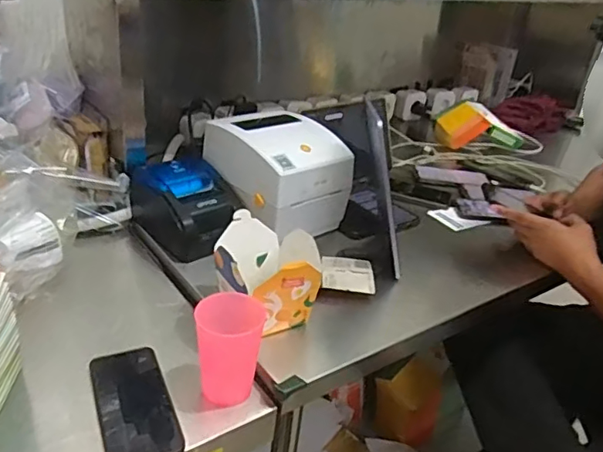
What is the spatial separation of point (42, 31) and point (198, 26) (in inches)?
23.94

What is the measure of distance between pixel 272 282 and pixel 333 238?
341 millimetres

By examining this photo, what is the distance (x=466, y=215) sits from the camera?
107.6 centimetres

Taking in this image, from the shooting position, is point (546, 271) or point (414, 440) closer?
point (546, 271)

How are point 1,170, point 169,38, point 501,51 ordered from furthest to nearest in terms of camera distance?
point 501,51 > point 169,38 > point 1,170

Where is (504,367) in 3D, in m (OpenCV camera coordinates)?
(0.360, 0.252, 0.979)

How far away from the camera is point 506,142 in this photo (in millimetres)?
1434

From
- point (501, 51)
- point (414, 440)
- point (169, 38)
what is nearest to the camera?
point (414, 440)

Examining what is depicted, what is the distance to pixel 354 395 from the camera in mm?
1337

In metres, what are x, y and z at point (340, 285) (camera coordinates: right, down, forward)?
(0.057, 0.088, 0.806)

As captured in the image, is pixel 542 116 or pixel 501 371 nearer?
pixel 501 371

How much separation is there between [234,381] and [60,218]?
365mm

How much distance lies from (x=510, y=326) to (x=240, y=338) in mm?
552

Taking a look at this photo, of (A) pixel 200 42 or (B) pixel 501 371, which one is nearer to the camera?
(B) pixel 501 371

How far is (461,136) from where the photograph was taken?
1.418 meters

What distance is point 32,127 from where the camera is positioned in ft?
3.065

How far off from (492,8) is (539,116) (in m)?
0.449

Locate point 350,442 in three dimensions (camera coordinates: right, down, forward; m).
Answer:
(0.106, 0.473, 1.188)

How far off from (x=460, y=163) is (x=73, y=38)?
0.909m

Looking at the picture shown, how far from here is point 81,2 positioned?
102.1cm

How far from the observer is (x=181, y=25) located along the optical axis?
4.999 ft

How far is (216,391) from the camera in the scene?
62.8 centimetres

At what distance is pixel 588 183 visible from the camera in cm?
115.3
